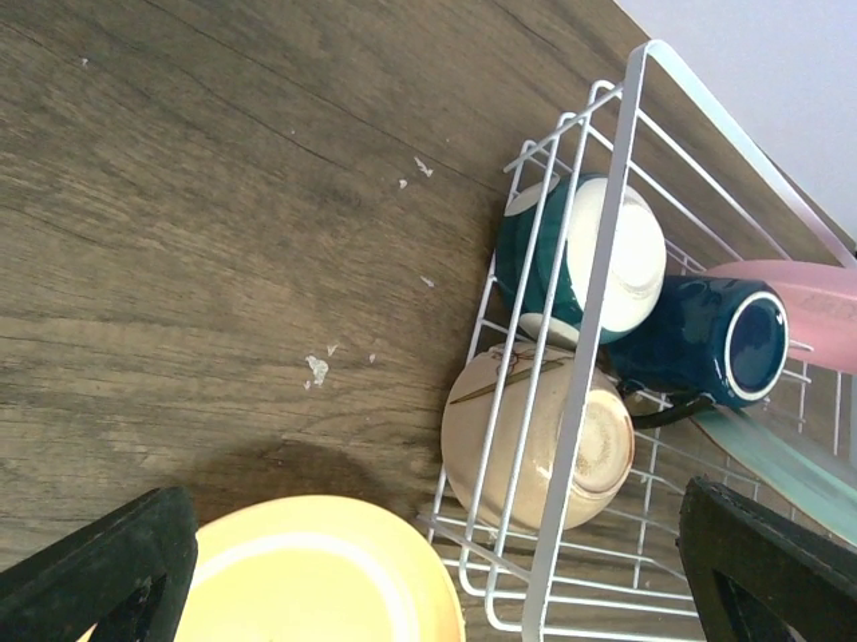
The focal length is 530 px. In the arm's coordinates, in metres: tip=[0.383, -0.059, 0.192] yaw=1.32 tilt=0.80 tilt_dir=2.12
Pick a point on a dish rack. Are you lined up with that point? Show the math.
Dish rack: pixel (585, 361)
Where the gripper would land if lowered vertically: (211, 435)
Offset right in the picture ≈ 0.125 m
Offset up in the picture ≈ 0.032 m
Picture right, in the arm's axes = (cos(yaw), sin(yaw)) = (cos(1.32), sin(1.32)) = (0.248, 0.969)
Picture up, in the arm's axes = (-sin(yaw), cos(yaw)) = (-0.969, 0.248)
Move = offset right · picture right + offset up · picture up = 0.125 · (0.248, 0.969) + 0.032 · (-0.969, 0.248) = (0.000, 0.129) m
New position = tip + move = (0.383, -0.059) + (0.000, 0.129) = (0.383, 0.070) m
Distance to move = √(0.000² + 0.129²) = 0.129 m
Lined up (within 0.02 m)? 0.129 ≥ 0.02, so no
